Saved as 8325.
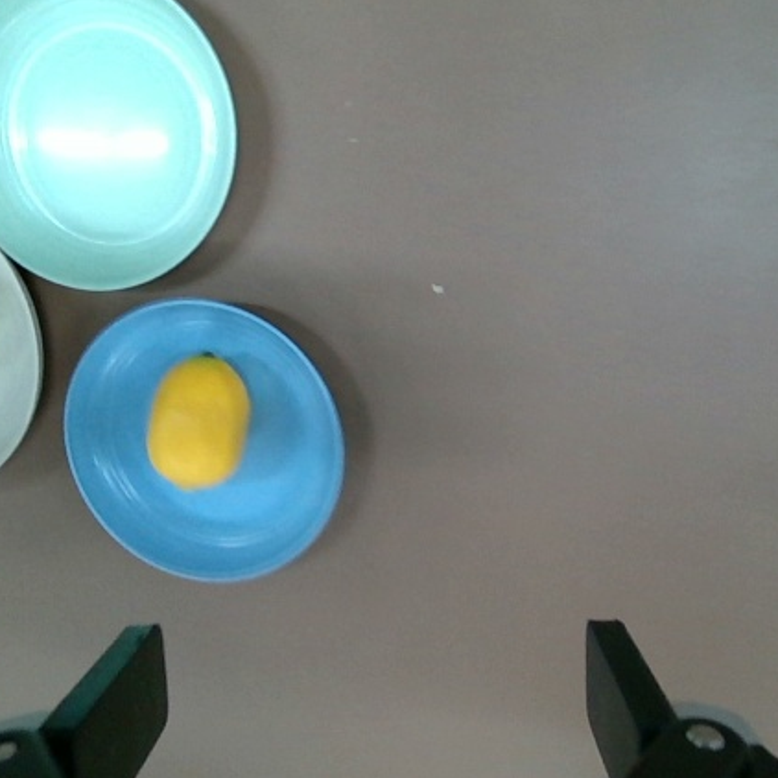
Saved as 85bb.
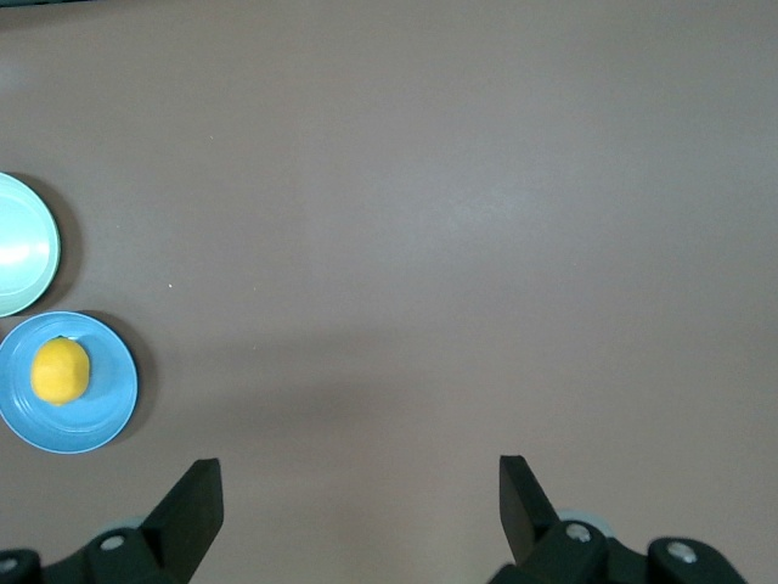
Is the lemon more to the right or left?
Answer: left
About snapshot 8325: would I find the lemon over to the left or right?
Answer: left
